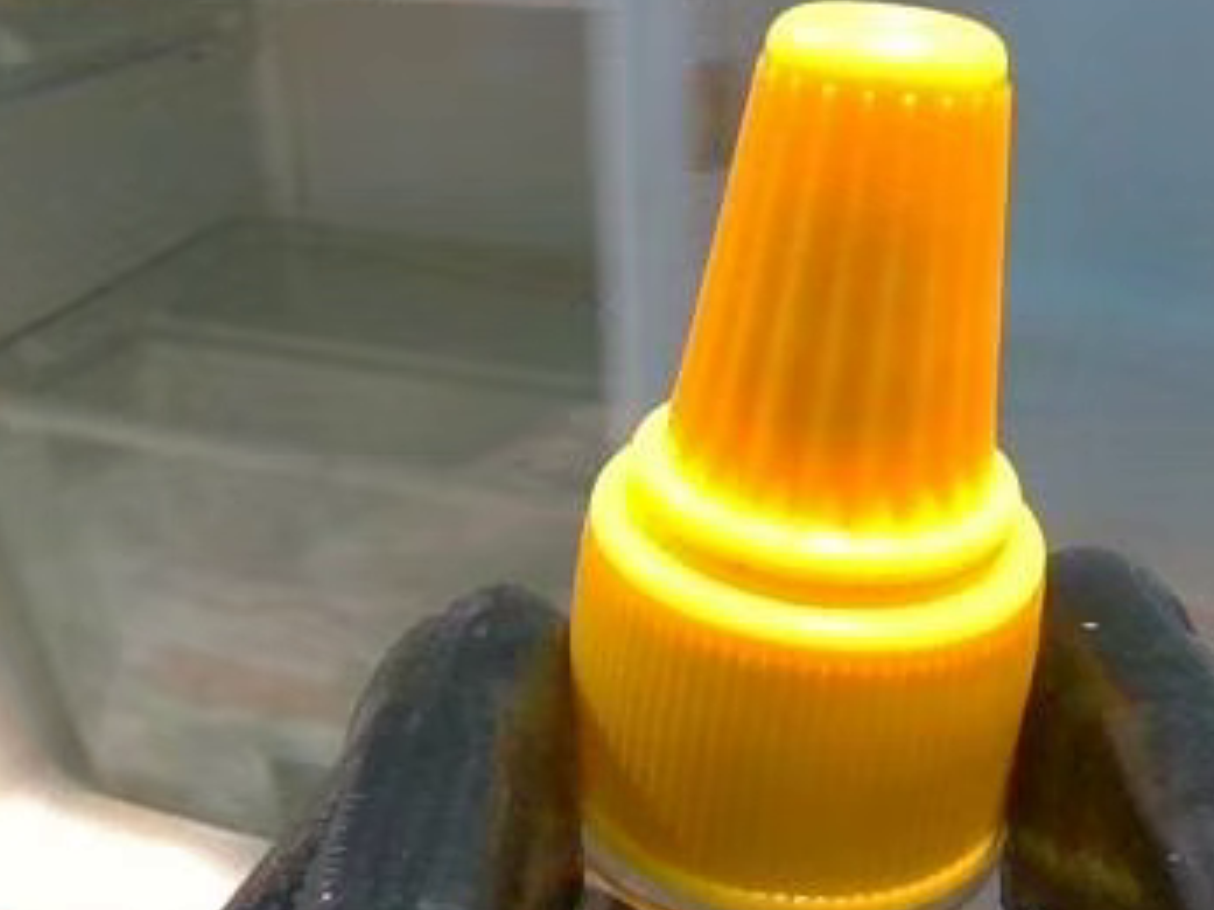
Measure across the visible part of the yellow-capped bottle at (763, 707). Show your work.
Actual size ≈ 2.5 cm
Edge pixels: (578, 696), (1014, 724)
Size in pixels = sqrt((1014 - 578)^2 + (724 - 696)^2) = 437 px
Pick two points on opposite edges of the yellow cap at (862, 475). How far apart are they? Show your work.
Actual size ≈ 2.1 cm
Edge pixels: (631, 442), (1019, 498)
Size in pixels = sqrt((1019 - 631)^2 + (498 - 442)^2) = 392 px
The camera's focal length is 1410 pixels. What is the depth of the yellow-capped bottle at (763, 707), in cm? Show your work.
Depth = focal length * actual size / size in pixels = 1410 * 2.5 / 437 = 8.1 cm
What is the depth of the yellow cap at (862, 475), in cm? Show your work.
Depth = focal length * actual size / size in pixels = 1410 * 2.1 / 392 = 7.6 cm
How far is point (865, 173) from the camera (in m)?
0.066
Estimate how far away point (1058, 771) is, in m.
0.082
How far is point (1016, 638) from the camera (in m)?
0.077
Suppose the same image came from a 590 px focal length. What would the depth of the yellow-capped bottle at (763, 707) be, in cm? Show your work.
Depth = focal length * actual size / size in pixels = 590 * 2.5 / 437 = 3.4 cm
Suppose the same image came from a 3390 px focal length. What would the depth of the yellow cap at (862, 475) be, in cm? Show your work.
Depth = focal length * actual size / size in pixels = 3390 * 2.1 / 392 = 18.2 cm
